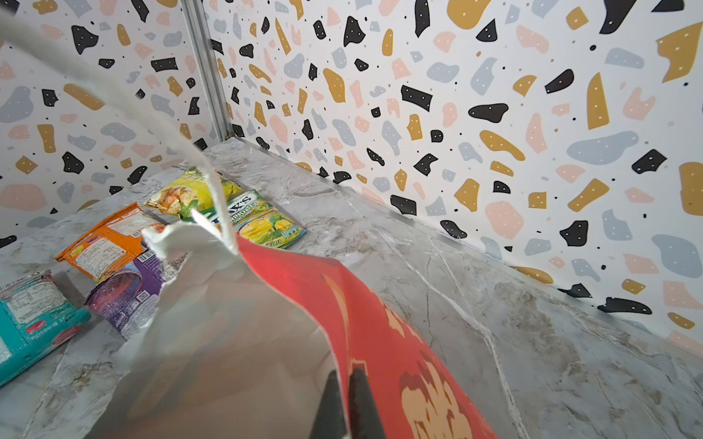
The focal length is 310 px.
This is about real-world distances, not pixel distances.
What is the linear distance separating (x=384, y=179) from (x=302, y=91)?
227 millimetres

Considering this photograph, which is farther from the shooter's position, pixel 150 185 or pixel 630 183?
pixel 150 185

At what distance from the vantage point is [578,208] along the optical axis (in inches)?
16.31

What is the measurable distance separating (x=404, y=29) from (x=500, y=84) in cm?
15.0

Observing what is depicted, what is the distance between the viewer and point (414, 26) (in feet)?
1.375

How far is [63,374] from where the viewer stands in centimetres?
36.7

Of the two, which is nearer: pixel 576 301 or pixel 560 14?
pixel 560 14

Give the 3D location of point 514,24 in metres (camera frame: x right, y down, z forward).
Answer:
(0.189, -0.211, 0.355)

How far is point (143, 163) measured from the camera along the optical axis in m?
0.692

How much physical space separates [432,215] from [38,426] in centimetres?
57.4

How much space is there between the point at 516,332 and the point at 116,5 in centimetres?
83.9

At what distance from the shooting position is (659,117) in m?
0.323

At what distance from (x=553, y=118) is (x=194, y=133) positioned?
75.1cm

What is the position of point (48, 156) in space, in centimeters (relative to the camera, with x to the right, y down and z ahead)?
(-56.5, -11.1, 56.1)

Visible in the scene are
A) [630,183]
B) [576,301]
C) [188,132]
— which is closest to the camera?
[630,183]

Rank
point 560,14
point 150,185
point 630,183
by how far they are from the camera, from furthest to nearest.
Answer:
1. point 150,185
2. point 630,183
3. point 560,14

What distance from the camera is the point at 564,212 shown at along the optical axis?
0.427m

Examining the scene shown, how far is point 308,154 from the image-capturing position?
2.234 ft

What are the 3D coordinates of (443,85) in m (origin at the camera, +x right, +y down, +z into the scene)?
(0.131, -0.179, 0.437)

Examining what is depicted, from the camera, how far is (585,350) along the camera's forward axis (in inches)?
15.52

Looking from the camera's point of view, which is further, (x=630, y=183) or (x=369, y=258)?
(x=369, y=258)

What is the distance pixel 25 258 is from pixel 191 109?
414 mm

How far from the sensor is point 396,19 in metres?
0.429
